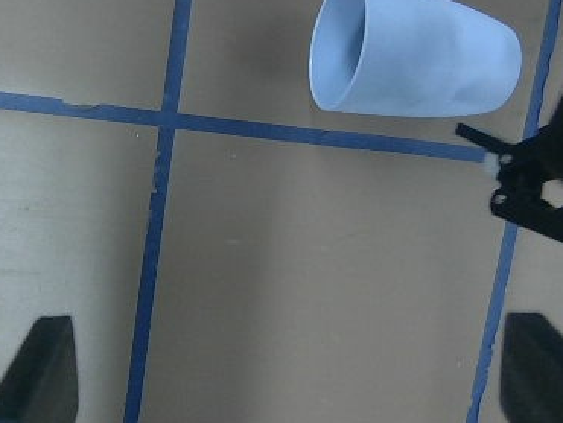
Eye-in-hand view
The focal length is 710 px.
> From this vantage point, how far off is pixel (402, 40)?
Approximately 37.5 centimeters.
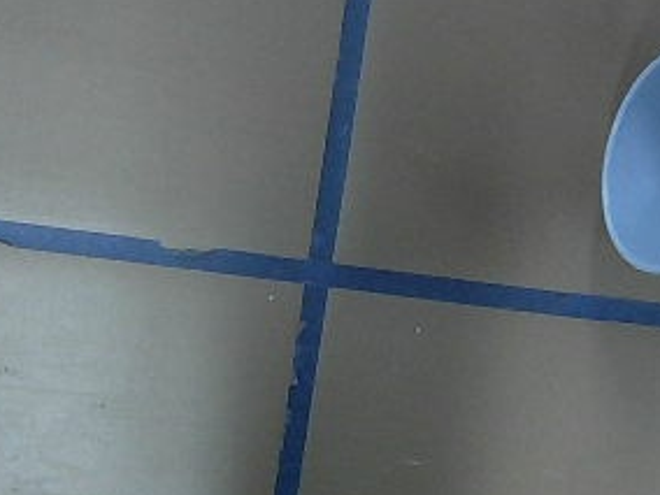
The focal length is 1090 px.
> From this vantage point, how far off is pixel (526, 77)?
Approximately 43.2 centimeters.
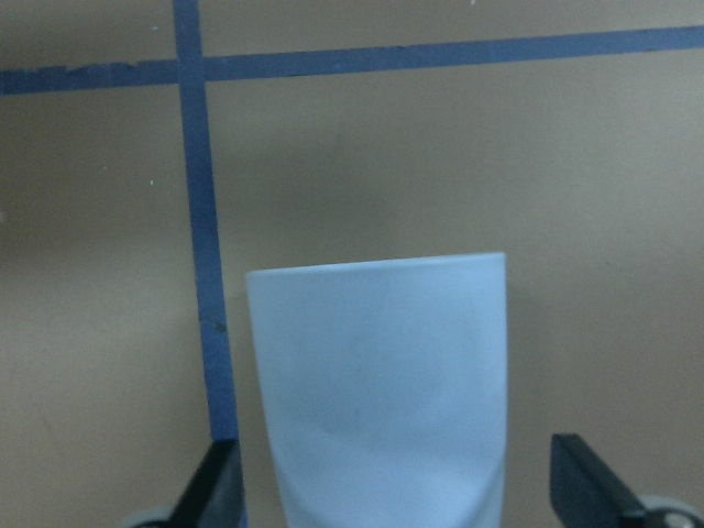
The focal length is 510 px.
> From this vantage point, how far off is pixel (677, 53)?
Approximately 21.8 centimeters.
